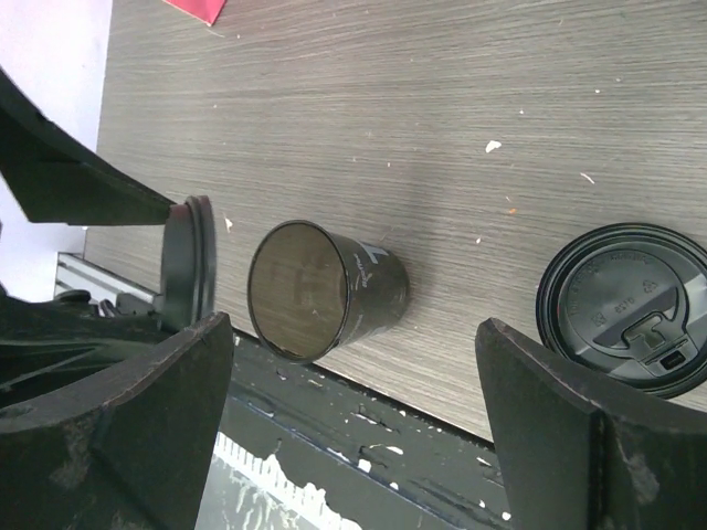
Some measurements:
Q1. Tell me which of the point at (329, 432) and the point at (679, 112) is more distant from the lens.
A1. point at (329, 432)

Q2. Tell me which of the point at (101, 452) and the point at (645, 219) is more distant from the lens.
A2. point at (645, 219)

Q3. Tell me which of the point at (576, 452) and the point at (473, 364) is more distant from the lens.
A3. point at (473, 364)

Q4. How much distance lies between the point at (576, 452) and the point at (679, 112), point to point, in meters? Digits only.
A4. 0.246

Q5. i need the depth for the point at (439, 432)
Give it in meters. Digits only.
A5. 0.334

